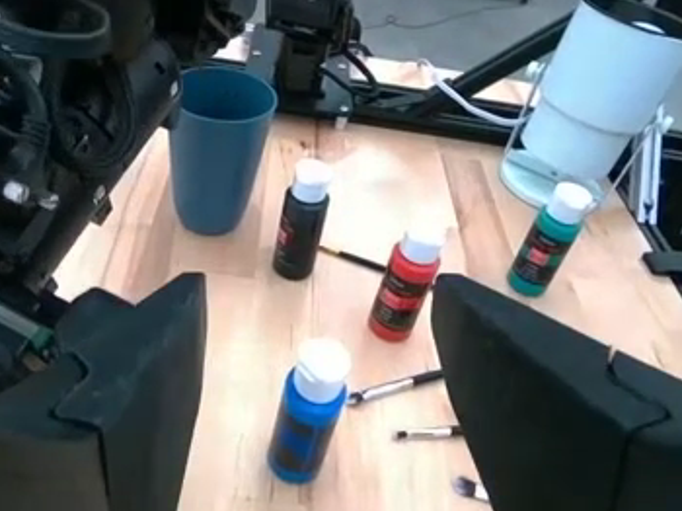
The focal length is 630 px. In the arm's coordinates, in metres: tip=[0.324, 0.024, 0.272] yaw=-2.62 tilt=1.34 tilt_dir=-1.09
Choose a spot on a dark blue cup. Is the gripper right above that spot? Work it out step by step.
Dark blue cup: pixel (228, 104)
Going straight down, the gripper lands: below the image
Offset right in the image: about -0.021 m
Offset up in the image: about 0.395 m
Image right, in the arm's axes = (cos(yaw), sin(yaw)) = (cos(-2.62), sin(-2.62)) = (-0.867, -0.498)
Image up, in the arm's axes = (-sin(yaw), cos(yaw)) = (0.498, -0.867)
Move = offset right * image right + offset up * image up = -0.021 * (-0.867, -0.498) + 0.395 * (0.498, -0.867) = (0.215, -0.332) m
New position = tip + move = (0.324, 0.024) + (0.215, -0.332) = (0.539, -0.308) m
Distance to move = sqrt(0.215^2 + (-0.332)^2) = 0.396 m
Lined up (within 0.02 m)? 0.396 >= 0.02, so no
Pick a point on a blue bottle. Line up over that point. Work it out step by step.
Blue bottle: pixel (314, 387)
Going straight down, the gripper lands: below the image
Offset right in the image: about 0.037 m
Offset up in the image: about 0.135 m
Image right, in the arm's axes = (cos(yaw), sin(yaw)) = (cos(-2.62), sin(-2.62)) = (-0.867, -0.498)
Image up, in the arm's axes = (-sin(yaw), cos(yaw)) = (0.498, -0.867)
Move = offset right * image right + offset up * image up = 0.037 * (-0.867, -0.498) + 0.135 * (0.498, -0.867) = (0.035, -0.135) m
New position = tip + move = (0.324, 0.024) + (0.035, -0.135) = (0.359, -0.111) m
Distance to move = sqrt(0.035^2 + (-0.135)^2) = 0.139 m
Lined up before moving (within 0.02 m)? 0.139 >= 0.02, so no
